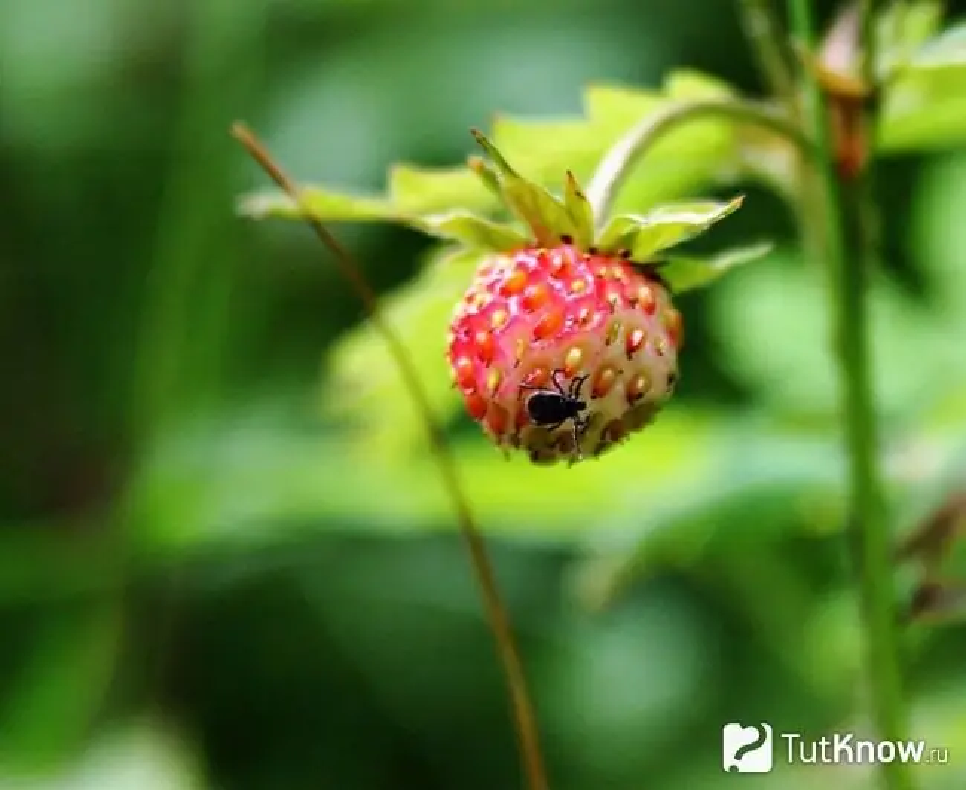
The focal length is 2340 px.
Q1. How much distance separates the camera from pixel (427, 325)?
A) 91 millimeters
B) 395 millimeters
C) 149 millimeters
D) 242 millimeters
A1. C

Q2. 50 millimeters: is the green sepal seen at (662, 227) farther than that from the camera?
A) No
B) Yes
A2. B

Q3. From the camera, how far is the green stalk seen at (663, 126)?
A) 59 millimeters
B) 84 millimeters
C) 119 millimeters
A3. C

Q4. If I'm looking through this camera, how far away is pixel (867, 521)?
A) 188 millimeters
B) 126 millimeters
A4. B

